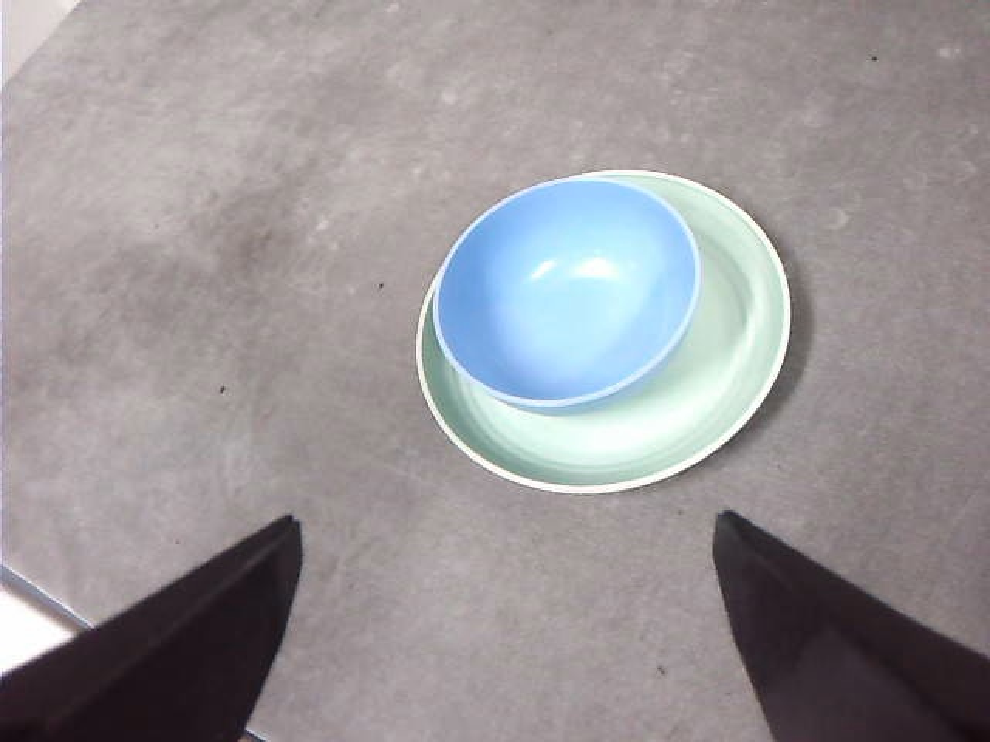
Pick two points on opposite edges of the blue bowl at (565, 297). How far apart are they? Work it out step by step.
True size: about 13.7 cm
Edge pixels: (444, 353), (689, 231)
Size in pixels = sqrt((689 - 444)^2 + (353 - 231)^2) = 274 px
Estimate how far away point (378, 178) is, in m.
0.51
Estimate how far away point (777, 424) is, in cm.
34.7
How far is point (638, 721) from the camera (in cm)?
30.3
